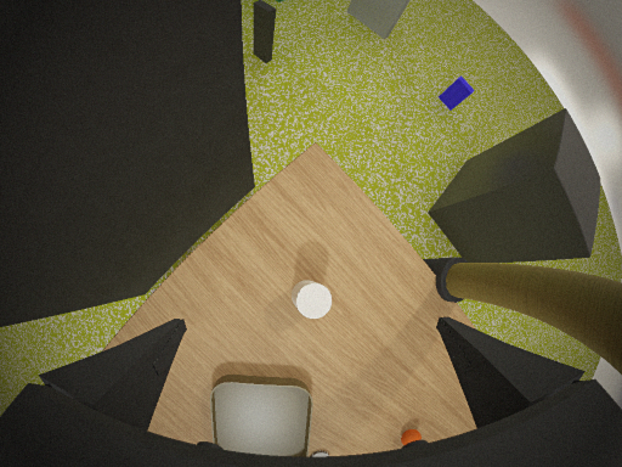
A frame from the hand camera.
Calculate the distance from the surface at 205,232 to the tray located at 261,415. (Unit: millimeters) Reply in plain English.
Estimated: 982 millimetres.

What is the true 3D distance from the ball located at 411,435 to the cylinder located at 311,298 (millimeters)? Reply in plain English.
Estimated: 375 millimetres.

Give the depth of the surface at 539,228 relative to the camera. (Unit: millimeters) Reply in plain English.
It's about 788 millimetres away.

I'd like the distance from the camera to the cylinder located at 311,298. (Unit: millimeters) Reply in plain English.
It's roughly 344 millimetres from the lens.

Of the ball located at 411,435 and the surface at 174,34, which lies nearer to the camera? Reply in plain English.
Pretty sure it's the surface at 174,34.

